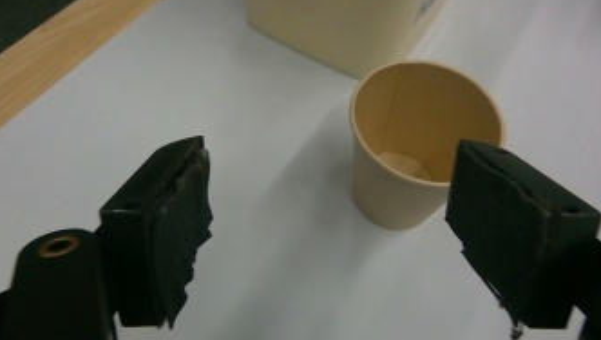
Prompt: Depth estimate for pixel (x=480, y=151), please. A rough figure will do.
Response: ~9 centimetres.

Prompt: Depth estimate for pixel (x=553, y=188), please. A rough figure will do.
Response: ~8 centimetres.

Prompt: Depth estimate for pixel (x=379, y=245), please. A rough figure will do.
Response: ~24 centimetres.

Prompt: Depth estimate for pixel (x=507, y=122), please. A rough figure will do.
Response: ~29 centimetres.

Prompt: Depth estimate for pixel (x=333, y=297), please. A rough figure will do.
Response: ~23 centimetres.

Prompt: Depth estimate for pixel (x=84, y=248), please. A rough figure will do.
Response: ~7 centimetres.

